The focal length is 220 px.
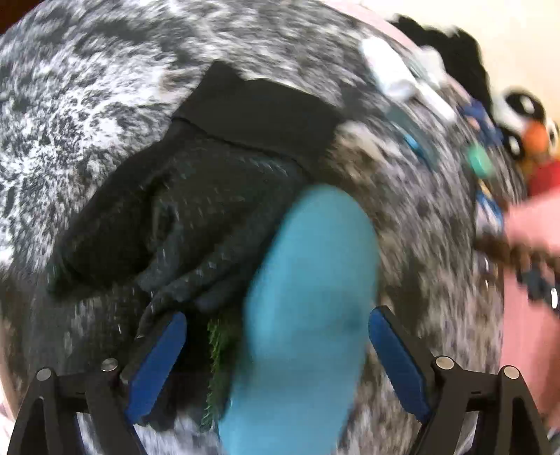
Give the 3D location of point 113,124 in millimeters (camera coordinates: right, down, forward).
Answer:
(-120, -83, 127)

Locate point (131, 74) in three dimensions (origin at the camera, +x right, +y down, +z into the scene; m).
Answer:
(-0.130, -0.148, 0.143)

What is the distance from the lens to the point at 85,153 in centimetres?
11.4

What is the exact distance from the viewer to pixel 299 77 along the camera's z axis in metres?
0.22

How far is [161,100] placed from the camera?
14.7cm

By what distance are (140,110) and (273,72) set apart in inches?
5.83

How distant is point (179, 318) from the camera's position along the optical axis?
9.4cm

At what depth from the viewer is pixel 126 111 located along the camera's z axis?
133 millimetres

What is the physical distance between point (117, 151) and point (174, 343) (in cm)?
13.1

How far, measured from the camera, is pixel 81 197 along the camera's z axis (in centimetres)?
10.8

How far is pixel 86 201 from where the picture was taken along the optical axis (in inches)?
4.32

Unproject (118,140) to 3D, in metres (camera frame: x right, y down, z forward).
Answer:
(-0.110, -0.066, 0.127)

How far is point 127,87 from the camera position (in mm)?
138

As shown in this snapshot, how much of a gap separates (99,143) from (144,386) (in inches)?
6.17

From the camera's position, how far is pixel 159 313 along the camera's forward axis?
93mm
